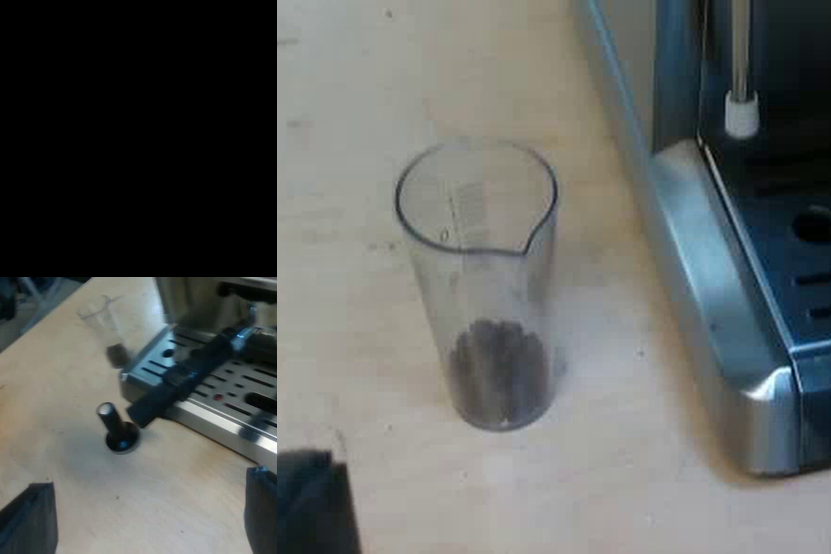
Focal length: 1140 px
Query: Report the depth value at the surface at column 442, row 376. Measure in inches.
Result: The camera is 18.0 inches from the surface at column 442, row 376.
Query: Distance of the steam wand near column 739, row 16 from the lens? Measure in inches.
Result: Looks like 15.4 inches.
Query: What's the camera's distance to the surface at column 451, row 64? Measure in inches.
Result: Depth: 22.8 inches.
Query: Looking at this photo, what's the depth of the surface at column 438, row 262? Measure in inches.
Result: 14.1 inches.
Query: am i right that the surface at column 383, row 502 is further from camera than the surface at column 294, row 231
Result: No.
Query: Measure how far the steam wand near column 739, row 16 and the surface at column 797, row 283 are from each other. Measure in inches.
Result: Around 3.9 inches, point to point.
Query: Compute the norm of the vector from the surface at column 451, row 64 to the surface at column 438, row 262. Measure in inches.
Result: Close to 9.6 inches.
